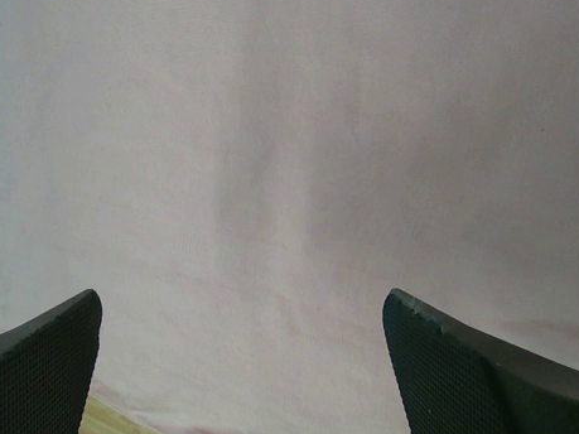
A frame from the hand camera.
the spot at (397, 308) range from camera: 141 millimetres
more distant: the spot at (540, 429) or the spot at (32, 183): The spot at (32, 183)
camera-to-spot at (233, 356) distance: 243 millimetres
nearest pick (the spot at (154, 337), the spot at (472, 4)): The spot at (472, 4)
